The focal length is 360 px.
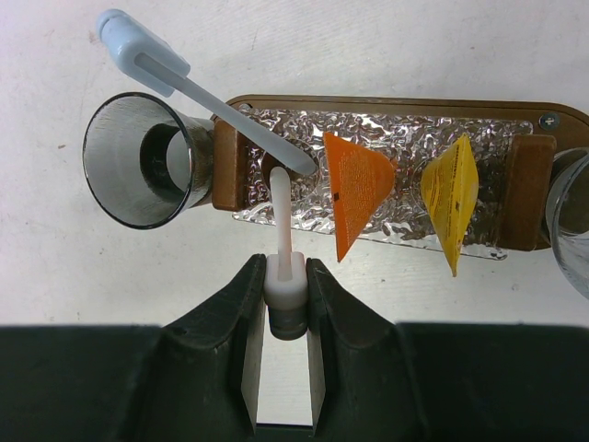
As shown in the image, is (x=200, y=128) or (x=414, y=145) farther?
(x=200, y=128)

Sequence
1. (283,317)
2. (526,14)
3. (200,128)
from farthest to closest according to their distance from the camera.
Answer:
(526,14) → (200,128) → (283,317)

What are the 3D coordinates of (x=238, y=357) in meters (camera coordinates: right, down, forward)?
(-0.010, 0.025, 0.065)

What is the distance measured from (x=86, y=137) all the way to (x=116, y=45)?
5.14 inches

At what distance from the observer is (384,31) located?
0.932 feet

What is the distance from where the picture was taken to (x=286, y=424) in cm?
38.2

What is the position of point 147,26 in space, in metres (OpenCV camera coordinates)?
(-0.143, -0.191, 0.355)

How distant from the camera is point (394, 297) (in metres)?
0.319

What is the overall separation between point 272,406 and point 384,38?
369mm

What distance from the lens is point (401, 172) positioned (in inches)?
8.15

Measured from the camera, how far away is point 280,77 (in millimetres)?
319

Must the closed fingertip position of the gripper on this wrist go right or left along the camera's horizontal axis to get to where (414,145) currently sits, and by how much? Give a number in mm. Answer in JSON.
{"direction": "right", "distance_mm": 71}

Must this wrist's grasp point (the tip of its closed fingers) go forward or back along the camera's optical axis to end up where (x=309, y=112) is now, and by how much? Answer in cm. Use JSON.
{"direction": "forward", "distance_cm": 7.4}

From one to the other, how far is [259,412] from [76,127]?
1.241 ft

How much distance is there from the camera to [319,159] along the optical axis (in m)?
0.226

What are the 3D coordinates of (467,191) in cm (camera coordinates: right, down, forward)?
(6.3, -1.0, 13.0)

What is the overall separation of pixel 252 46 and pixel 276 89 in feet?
0.147

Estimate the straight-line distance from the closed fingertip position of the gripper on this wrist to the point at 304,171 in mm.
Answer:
93

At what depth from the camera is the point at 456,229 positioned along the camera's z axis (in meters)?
0.120

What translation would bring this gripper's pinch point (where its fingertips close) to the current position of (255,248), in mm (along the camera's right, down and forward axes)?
(-33, 9, 208)

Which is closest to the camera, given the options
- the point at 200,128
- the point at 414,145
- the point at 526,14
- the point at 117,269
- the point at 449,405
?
the point at 449,405

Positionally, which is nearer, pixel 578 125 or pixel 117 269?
pixel 578 125

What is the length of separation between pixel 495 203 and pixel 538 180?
0.023m

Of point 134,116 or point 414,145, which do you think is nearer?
point 414,145

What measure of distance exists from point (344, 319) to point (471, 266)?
0.249 metres

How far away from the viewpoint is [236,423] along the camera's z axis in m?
0.071

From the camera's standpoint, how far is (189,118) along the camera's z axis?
219 millimetres
